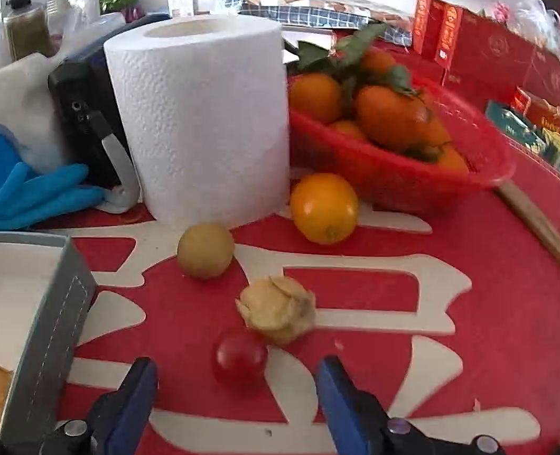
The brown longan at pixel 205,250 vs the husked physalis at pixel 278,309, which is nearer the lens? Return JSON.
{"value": "husked physalis"}

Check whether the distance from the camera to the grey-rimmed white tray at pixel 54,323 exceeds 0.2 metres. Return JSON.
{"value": false}

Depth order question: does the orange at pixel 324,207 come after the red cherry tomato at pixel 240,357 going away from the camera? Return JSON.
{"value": true}

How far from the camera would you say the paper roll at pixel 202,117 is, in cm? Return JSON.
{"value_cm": 12.2}

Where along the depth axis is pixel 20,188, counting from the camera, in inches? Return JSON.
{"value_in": 5.4}

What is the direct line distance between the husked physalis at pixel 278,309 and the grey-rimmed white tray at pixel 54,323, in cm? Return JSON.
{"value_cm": 8.8}

